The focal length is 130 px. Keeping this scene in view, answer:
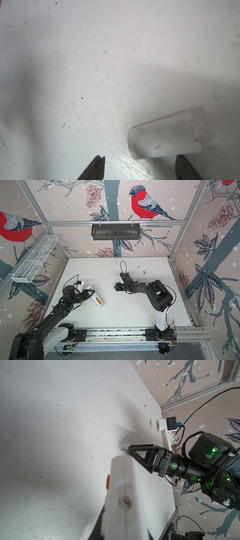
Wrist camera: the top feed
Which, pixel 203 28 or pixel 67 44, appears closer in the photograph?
pixel 203 28

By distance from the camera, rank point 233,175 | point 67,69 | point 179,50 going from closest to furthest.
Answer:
point 233,175, point 179,50, point 67,69

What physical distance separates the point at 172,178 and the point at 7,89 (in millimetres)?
364

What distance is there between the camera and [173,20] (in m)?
0.105

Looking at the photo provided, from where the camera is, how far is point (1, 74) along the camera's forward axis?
1.158ft

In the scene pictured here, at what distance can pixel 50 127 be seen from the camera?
20.1 centimetres

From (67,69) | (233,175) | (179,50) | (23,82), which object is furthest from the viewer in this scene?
(23,82)

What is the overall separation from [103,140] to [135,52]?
91mm

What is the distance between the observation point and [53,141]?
19.3cm

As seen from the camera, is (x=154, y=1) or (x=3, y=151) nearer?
(x=154, y=1)

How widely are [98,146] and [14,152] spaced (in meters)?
0.208

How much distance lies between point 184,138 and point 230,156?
29mm

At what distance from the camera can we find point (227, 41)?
0.261 feet

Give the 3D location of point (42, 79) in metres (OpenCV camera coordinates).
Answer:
(-0.123, -0.016, 0.230)

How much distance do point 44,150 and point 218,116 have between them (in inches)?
8.78

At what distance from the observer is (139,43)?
12.3 cm

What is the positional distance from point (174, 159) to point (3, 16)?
532 millimetres

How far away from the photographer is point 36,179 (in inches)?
8.22

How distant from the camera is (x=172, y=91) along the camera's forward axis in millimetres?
100

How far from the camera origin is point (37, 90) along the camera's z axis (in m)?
0.236

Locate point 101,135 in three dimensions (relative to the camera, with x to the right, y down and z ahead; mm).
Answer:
(-19, 45, 142)

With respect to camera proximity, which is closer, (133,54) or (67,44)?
(133,54)

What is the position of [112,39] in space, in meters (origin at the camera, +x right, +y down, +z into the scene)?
(-0.007, -0.052, 0.145)
